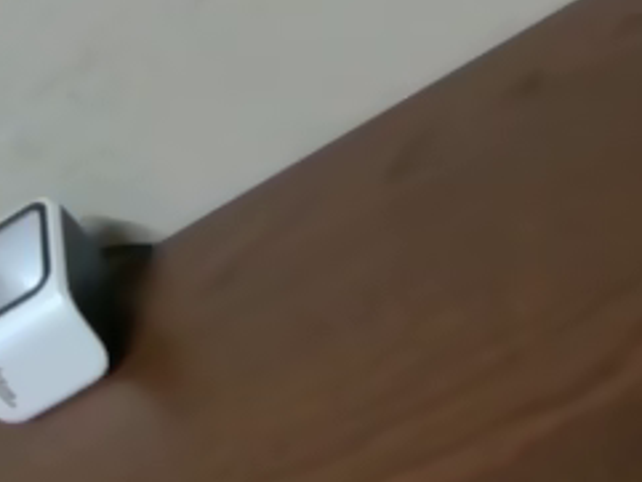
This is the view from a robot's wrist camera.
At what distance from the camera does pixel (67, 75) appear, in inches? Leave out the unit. 22.7
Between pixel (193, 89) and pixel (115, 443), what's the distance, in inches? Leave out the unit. 9.7
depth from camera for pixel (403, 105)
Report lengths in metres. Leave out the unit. 0.595
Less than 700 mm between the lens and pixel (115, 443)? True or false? true
